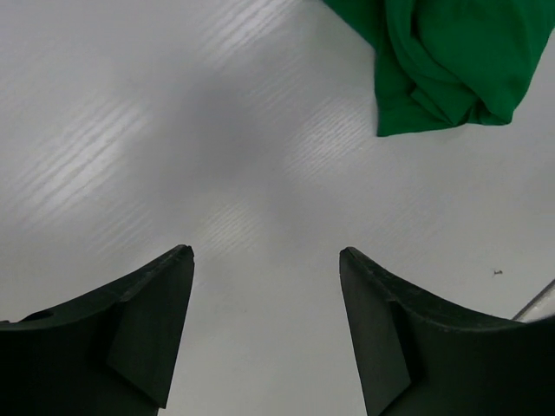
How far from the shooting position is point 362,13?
0.227 meters

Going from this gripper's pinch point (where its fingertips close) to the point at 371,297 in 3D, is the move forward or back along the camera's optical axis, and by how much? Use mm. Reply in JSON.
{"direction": "back", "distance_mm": 52}

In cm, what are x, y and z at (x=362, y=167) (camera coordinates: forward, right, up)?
(26.5, 6.5, 3.5)

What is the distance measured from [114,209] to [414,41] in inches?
8.33

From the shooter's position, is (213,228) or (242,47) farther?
(213,228)

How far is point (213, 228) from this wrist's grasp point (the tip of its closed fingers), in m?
0.101

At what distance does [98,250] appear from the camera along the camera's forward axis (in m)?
0.221

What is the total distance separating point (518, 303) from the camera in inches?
14.60

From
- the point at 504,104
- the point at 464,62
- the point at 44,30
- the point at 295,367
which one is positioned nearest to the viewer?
the point at 44,30

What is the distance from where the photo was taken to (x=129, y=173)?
21.5 centimetres

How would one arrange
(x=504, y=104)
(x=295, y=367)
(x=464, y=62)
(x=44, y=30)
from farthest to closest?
1. (x=295, y=367)
2. (x=504, y=104)
3. (x=464, y=62)
4. (x=44, y=30)

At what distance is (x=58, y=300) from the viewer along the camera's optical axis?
0.729 ft

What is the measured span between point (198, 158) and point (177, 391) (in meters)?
0.186

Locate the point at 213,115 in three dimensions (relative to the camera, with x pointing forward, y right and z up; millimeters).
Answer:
(221, -43, 64)

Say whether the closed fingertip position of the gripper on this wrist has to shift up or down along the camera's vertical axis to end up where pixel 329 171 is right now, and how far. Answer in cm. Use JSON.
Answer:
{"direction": "up", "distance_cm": 4.8}

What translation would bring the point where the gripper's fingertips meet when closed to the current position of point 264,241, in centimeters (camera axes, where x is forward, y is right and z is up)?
(10.7, -0.5, -0.5)

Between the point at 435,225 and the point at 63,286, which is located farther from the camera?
the point at 435,225

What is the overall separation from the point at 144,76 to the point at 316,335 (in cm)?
24.0

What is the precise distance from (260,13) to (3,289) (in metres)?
0.238

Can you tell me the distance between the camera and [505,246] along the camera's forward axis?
0.340 meters

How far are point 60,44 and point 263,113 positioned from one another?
0.122 metres

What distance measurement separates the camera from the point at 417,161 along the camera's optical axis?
0.279 metres

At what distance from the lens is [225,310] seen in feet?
0.858

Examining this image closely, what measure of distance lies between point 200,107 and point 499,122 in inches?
8.53

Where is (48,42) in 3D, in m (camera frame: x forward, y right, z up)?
(0.184, -0.127, 0.094)

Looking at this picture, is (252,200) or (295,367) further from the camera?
(295,367)

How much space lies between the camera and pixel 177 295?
0.408 ft
